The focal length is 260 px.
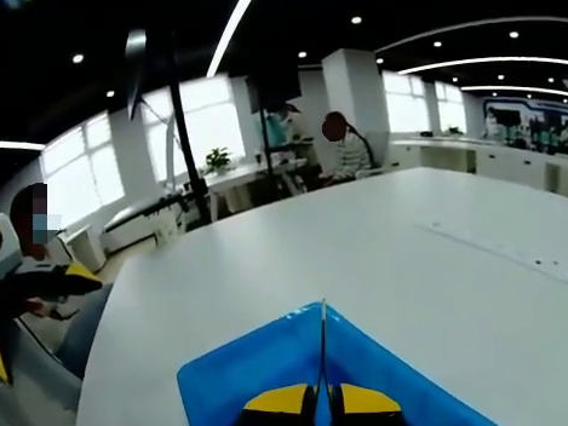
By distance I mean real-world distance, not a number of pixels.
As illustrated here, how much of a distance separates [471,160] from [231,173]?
10.983 feet

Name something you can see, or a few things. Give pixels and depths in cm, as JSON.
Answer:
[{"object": "tweezers", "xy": [322, 328], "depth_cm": 17.5}, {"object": "container", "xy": [216, 380], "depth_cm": 14.6}]

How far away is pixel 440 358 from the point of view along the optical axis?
14.9 centimetres

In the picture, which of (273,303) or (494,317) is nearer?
(494,317)

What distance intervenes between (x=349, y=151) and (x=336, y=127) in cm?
24.1

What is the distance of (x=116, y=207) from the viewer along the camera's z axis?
372.0cm

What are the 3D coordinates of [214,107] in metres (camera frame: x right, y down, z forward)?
(-1.235, -1.883, 4.099)

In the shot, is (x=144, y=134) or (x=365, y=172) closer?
(x=365, y=172)

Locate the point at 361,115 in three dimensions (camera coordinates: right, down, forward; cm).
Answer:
(117.3, -161.7, 377.3)

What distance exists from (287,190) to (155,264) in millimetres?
1980

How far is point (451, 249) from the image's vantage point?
0.307 metres

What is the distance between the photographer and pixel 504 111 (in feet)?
11.344

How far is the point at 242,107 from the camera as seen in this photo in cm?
428.7

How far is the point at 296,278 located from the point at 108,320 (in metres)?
0.321

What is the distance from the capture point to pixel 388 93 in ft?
15.372

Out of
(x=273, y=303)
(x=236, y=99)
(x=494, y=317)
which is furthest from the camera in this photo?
(x=236, y=99)

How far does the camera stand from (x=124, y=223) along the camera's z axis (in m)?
0.635

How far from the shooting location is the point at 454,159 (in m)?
2.883
